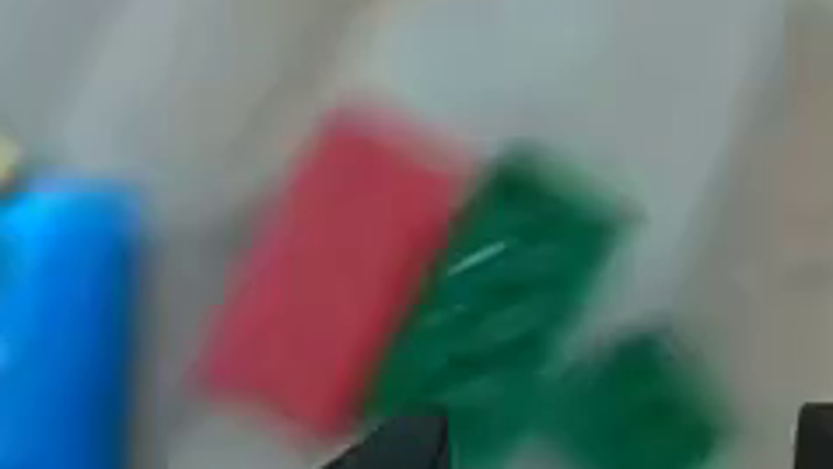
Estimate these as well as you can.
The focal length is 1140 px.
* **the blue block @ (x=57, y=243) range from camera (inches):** 7.8
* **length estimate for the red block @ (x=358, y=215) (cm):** 5.9
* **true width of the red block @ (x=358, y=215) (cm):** 3.0
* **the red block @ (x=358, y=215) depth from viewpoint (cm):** 21.5
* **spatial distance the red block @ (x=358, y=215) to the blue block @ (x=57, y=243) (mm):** 53
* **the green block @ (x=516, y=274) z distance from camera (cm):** 23.0
